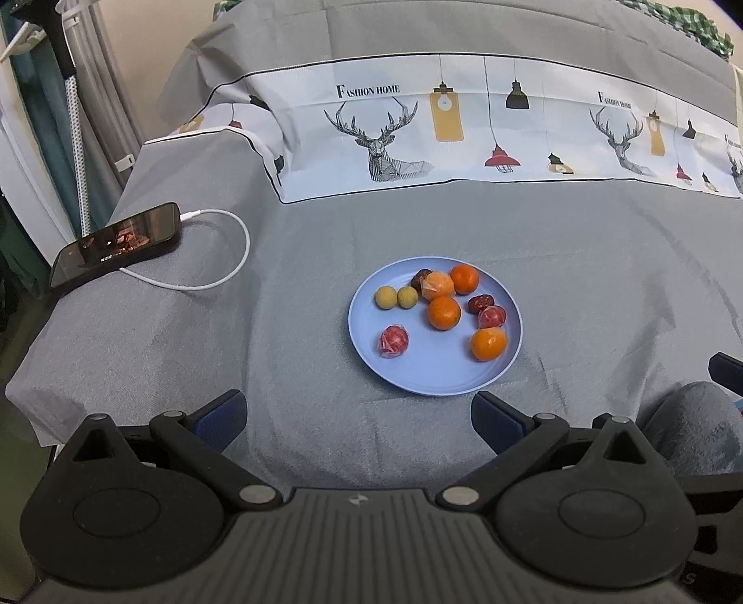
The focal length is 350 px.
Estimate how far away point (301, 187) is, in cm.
61.9
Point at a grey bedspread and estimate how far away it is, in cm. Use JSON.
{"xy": [622, 278], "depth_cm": 41.3}
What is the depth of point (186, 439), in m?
0.079
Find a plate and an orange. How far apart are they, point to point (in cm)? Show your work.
Plate: pixel (437, 365), depth: about 36.4 cm
Orange: pixel (445, 313), depth: about 37.7 cm
Difference across the image: about 5.8 cm
Depth difference = 37.7 - 36.4 = 1.3 cm
Straight-line distance = sqrt(difference across the image^2 + depth difference^2) = sqrt(5.8^2 + 1.3^2) = 5.9 cm
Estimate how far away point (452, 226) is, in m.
0.517
